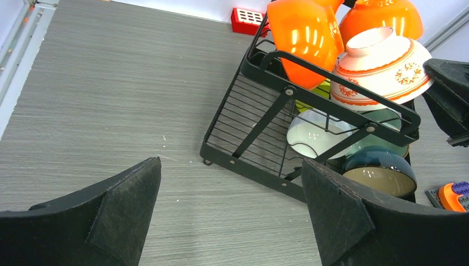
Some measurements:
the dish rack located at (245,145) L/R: right
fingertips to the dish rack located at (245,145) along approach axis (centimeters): 13.0
